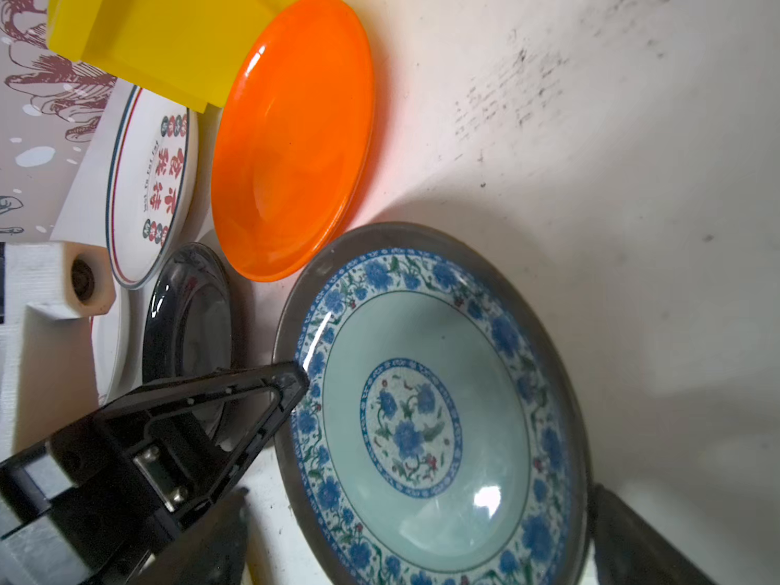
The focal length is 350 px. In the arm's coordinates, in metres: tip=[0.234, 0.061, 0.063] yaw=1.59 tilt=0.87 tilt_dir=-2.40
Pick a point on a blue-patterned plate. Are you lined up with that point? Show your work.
Blue-patterned plate: at (430, 450)
Spot straight below the gripper: (484, 472)
Error right in the picture ≈ -0.023 m
Error up in the picture ≈ 0.004 m
Picture right, in the arm's axes = (cos(yaw), sin(yaw)) = (cos(1.59), sin(1.59)) = (-0.019, 1.000)
Picture up, in the arm's axes = (-sin(yaw), cos(yaw)) = (-1.000, -0.019)
Move = error right × picture right + error up × picture up = -0.023 × (-0.019, 1.000) + 0.004 × (-1.000, -0.019) = (-0.004, -0.023) m
New position = tip + move = (0.234, 0.061) + (-0.004, -0.023) = (0.230, 0.038) m
Distance to move = √((-0.004)² + (-0.023)²) = 0.023 m
Lined up (within 0.02 m)? 0.023 ≥ 0.02, so no
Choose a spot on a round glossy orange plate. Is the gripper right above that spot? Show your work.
Round glossy orange plate: at (298, 111)
Spot straight below the gripper: (484, 472)
Error right in the picture ≈ -0.119 m
Error up in the picture ≈ 0.179 m
Picture right, in the arm's axes = (cos(yaw), sin(yaw)) = (cos(1.59), sin(1.59)) = (-0.019, 1.000)
Picture up, in the arm's axes = (-sin(yaw), cos(yaw)) = (-1.000, -0.019)
Move = error right × picture right + error up × picture up = -0.119 × (-0.019, 1.000) + 0.179 × (-1.000, -0.019) = (-0.177, -0.122) m
New position = tip + move = (0.234, 0.061) + (-0.177, -0.122) = (0.057, -0.061) m
Distance to move = √((-0.177)² + (-0.122)²) = 0.215 m
Lined up (within 0.02 m)? 0.215 ≥ 0.02, so no
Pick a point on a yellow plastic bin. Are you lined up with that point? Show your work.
Yellow plastic bin: at (176, 46)
Spot straight below the gripper: (484, 472)
Error right in the picture ≈ -0.187 m
Error up in the picture ≈ 0.226 m
Picture right, in the arm's axes = (cos(yaw), sin(yaw)) = (cos(1.59), sin(1.59)) = (-0.019, 1.000)
Picture up, in the arm's axes = (-sin(yaw), cos(yaw)) = (-1.000, -0.019)
Move = error right × picture right + error up × picture up = -0.187 × (-0.019, 1.000) + 0.226 × (-1.000, -0.019) = (-0.222, -0.191) m
New position = tip + move = (0.234, 0.061) + (-0.222, -0.191) = (0.012, -0.130) m
Distance to move = √((-0.222)² + (-0.191)²) = 0.293 m
Lined up (within 0.02 m)? 0.293 ≥ 0.02, so no
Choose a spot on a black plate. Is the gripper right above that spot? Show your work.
Black plate: at (187, 326)
Spot straight below the gripper: (484, 472)
Error right in the picture ≈ -0.263 m
Error up in the picture ≈ 0.063 m
Picture right, in the arm's axes = (cos(yaw), sin(yaw)) = (cos(1.59), sin(1.59)) = (-0.019, 1.000)
Picture up, in the arm's axes = (-sin(yaw), cos(yaw)) = (-1.000, -0.019)
Move = error right × picture right + error up × picture up = -0.263 × (-0.019, 1.000) + 0.063 × (-1.000, -0.019) = (-0.058, -0.264) m
New position = tip + move = (0.234, 0.061) + (-0.058, -0.264) = (0.176, -0.203) m
Distance to move = √((-0.058)² + (-0.264)²) = 0.270 m
Lined up (within 0.02 m)? 0.270 ≥ 0.02, so no
